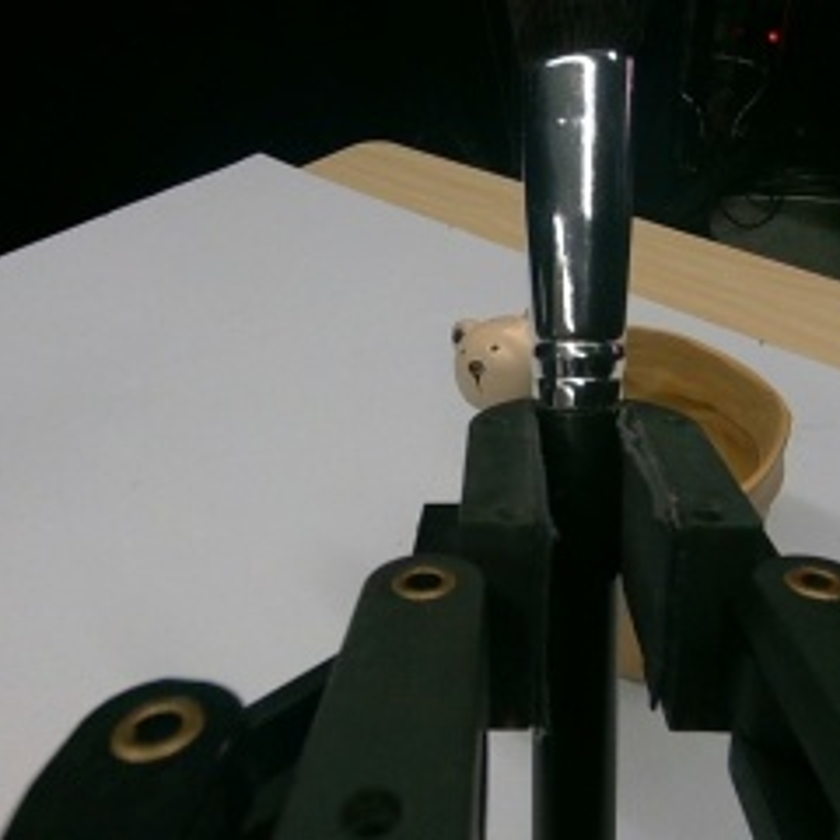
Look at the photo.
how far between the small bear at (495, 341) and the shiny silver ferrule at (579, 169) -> 0.099 m
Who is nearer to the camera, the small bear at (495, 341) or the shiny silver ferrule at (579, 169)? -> the shiny silver ferrule
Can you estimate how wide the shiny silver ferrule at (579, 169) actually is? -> 0.011 m
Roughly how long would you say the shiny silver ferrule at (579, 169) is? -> 0.039 m
